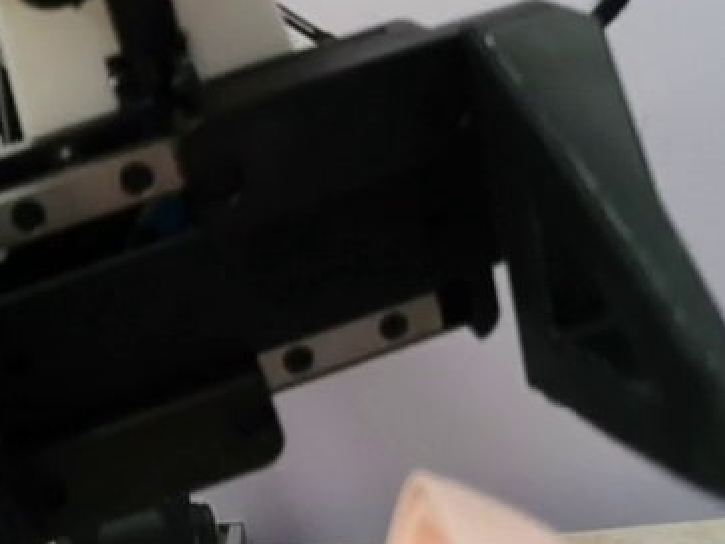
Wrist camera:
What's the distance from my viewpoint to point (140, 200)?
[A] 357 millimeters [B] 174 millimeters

B

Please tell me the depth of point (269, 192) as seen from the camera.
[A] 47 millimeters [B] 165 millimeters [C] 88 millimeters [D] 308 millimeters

B

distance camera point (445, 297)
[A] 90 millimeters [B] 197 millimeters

B

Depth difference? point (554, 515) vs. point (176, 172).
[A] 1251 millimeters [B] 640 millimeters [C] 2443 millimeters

B

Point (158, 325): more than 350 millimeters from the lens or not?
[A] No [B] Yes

A

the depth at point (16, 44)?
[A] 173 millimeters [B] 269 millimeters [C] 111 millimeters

A

